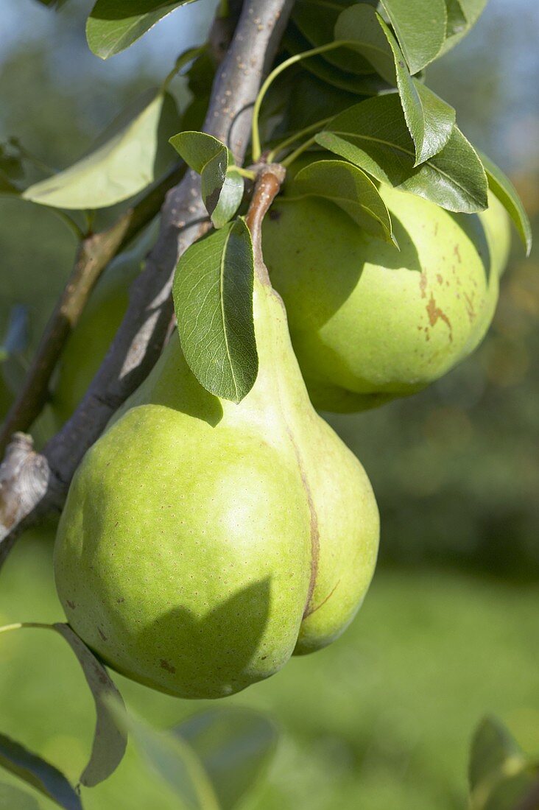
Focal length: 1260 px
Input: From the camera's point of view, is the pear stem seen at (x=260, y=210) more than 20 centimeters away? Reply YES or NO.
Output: YES.
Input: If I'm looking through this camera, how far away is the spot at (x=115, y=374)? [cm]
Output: Its depth is about 35.6 centimeters.
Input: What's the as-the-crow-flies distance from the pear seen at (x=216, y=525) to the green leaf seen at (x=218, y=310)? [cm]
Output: approx 5.4 centimeters
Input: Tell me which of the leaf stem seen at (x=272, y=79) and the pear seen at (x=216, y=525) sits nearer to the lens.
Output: I'd say the pear.
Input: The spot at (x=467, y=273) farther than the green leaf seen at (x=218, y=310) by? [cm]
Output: It's 6.4 centimeters farther away.
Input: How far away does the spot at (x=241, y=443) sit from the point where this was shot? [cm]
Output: 31.5 centimeters, roughly.
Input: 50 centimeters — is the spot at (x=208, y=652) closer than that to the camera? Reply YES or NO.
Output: YES.
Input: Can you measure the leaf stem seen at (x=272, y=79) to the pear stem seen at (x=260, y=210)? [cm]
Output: Estimated: 6.7 centimeters.
